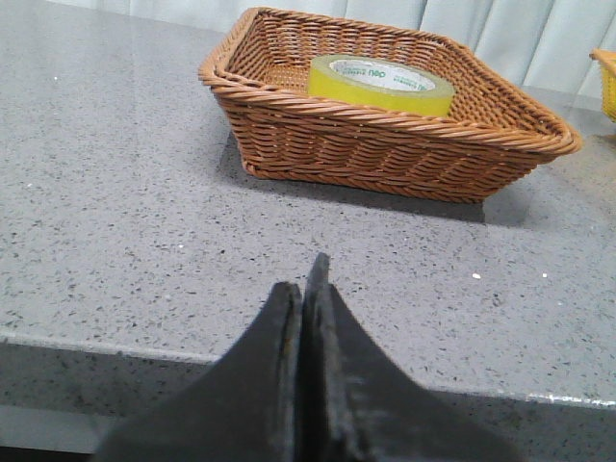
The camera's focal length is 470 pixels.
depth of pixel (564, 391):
20 cm
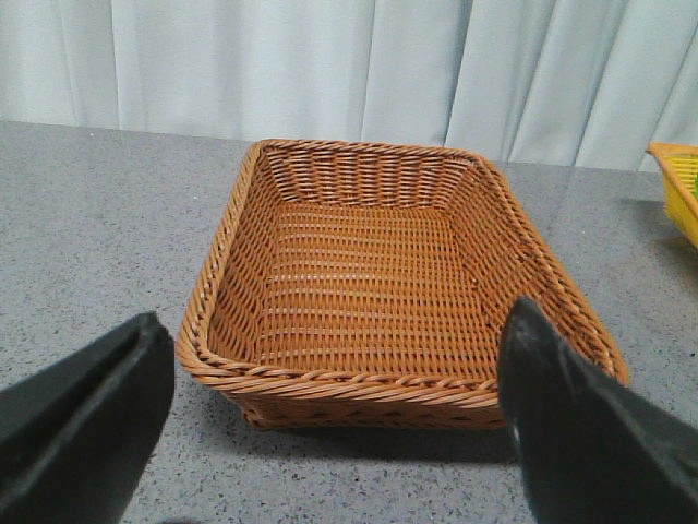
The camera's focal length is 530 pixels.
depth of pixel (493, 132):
71 cm
